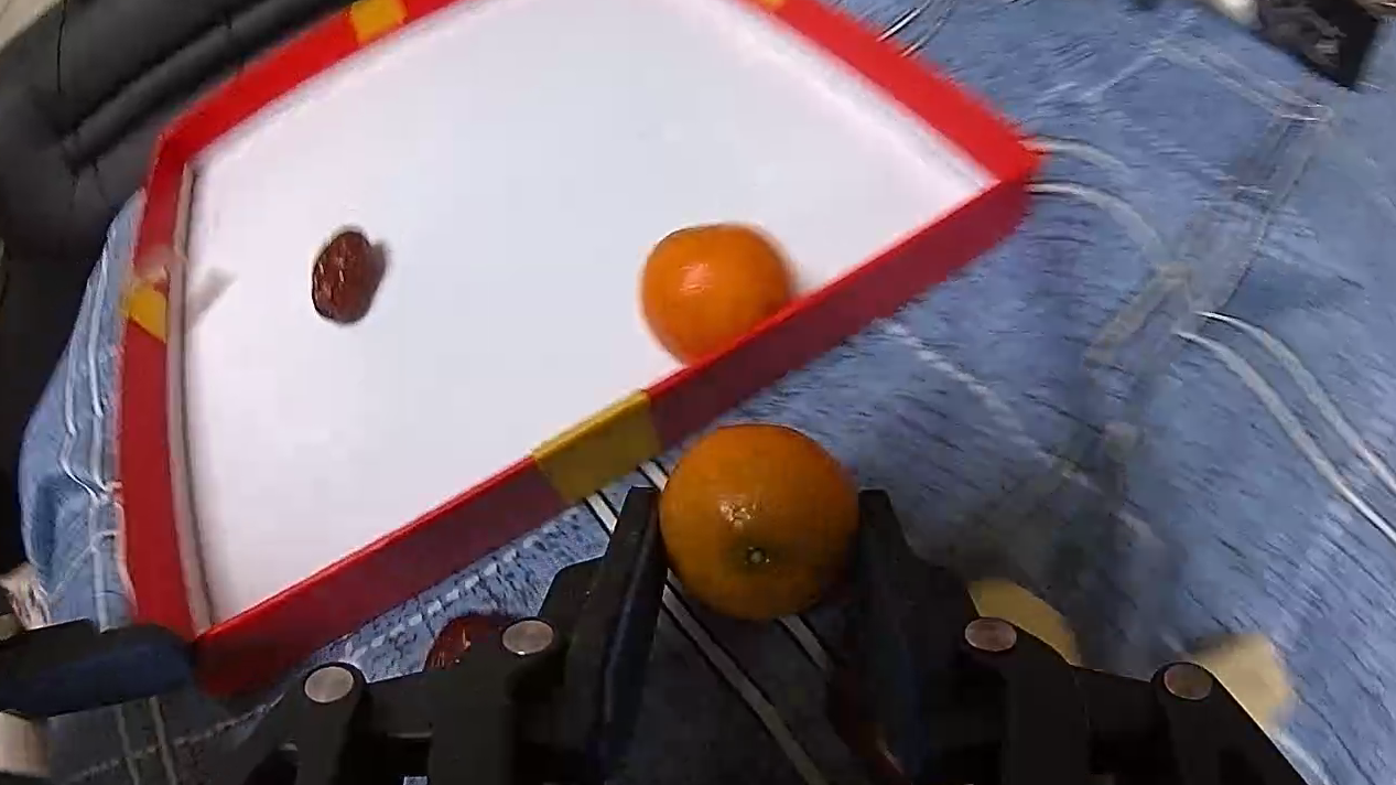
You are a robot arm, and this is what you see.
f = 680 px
The breadth of the orange at (756,508) is about 3.0 centimeters.
The range from the camera to the orange at (756,508) is 9.3 centimeters.
